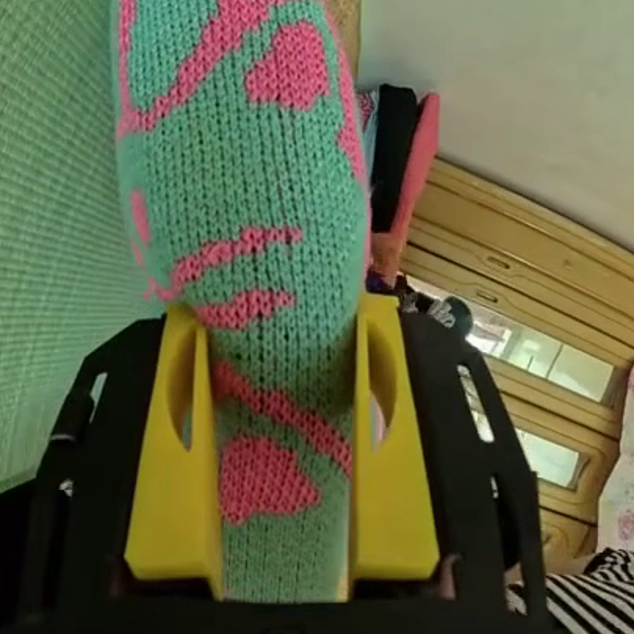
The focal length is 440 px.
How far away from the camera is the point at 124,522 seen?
0.216 ft

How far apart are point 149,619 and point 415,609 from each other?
0.117 ft

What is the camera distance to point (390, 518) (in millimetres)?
70

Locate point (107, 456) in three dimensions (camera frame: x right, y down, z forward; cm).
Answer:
(-4.0, 2.7, 7.5)

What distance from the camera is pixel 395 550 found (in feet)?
0.216

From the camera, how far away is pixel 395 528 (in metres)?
0.069

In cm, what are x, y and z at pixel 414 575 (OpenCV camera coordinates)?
(1.6, 4.1, 6.3)

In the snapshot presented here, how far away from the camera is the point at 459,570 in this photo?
63mm

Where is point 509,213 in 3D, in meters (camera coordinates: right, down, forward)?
(0.737, -0.389, 1.570)

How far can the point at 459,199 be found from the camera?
61.10 inches

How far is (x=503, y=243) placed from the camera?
1.579m

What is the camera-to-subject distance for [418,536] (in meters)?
0.068

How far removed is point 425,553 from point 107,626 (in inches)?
1.95

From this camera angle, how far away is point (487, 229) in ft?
5.148
